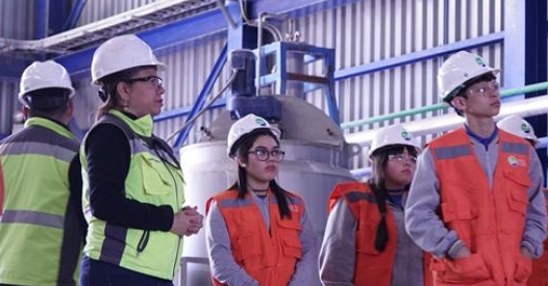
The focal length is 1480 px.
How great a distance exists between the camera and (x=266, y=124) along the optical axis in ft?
24.2

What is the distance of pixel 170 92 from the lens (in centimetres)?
2496

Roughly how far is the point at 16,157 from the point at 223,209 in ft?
3.65

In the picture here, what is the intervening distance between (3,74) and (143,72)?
2175cm

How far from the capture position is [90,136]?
19.2 ft

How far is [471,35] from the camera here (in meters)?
19.1

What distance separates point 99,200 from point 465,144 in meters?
1.64

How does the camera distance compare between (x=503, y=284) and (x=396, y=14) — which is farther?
(x=396, y=14)

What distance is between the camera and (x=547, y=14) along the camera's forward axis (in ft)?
59.3

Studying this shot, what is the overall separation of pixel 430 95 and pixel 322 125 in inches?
279

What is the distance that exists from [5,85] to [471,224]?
22.1 m

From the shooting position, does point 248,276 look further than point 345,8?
No

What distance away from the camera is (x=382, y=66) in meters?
20.7

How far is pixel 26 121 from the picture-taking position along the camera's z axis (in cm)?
720

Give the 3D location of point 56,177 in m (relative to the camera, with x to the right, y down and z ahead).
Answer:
(-0.95, 0.15, 6.60)

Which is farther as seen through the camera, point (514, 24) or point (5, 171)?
point (514, 24)

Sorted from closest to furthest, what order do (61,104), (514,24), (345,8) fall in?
(61,104) < (514,24) < (345,8)

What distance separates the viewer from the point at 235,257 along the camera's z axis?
288 inches

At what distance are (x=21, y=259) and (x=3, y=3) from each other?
21.5 metres

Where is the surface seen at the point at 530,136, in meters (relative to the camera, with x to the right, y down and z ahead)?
(1.46, -0.04, 8.39)

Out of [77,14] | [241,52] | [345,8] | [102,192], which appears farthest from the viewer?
[77,14]

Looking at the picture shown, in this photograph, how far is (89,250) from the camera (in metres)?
5.77

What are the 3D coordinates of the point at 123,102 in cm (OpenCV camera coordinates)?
(-60, -16, 601)
